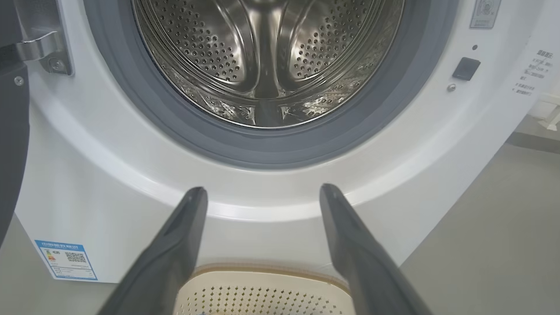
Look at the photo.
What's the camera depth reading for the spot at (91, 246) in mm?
Around 394 mm
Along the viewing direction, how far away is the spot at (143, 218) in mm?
Around 366 mm
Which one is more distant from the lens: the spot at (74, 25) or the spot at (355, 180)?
The spot at (355, 180)
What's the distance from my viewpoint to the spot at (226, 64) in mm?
Around 553 mm
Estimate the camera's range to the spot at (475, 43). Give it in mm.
Around 275 mm
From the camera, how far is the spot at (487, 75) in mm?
Around 294 mm
